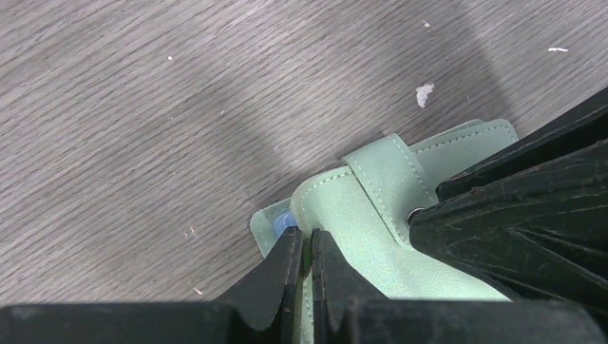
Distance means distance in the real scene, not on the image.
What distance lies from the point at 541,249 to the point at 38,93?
165mm

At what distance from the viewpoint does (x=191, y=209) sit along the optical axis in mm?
152

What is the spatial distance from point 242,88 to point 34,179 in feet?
0.257

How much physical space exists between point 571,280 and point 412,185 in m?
0.059

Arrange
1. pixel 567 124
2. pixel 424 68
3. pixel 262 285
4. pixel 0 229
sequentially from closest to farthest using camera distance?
pixel 262 285, pixel 567 124, pixel 0 229, pixel 424 68

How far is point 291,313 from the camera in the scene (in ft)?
0.314

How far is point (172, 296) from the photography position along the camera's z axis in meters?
0.152

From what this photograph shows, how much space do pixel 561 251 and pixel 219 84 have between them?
0.121 meters

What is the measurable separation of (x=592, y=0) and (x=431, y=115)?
0.091m

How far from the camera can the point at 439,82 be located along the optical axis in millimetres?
167

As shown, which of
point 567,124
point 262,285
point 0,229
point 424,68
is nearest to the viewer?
point 262,285

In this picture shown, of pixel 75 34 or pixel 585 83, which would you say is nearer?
pixel 75 34

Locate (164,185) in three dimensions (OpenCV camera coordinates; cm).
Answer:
(-5.0, 0.5, 15.0)

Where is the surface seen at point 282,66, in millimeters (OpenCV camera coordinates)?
(-8, -39, 155)

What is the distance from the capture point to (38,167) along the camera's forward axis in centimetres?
14.2

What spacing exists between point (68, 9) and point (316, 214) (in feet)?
0.361

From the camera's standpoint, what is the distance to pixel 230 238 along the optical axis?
15.5 cm

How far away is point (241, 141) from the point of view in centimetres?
15.4

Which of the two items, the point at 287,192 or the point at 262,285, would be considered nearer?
the point at 262,285

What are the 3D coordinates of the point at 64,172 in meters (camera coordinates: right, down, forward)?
(-0.083, 0.000, 0.144)

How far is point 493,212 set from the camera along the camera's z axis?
111 millimetres

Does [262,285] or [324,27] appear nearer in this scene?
[262,285]

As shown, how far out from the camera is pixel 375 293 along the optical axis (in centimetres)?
8.7
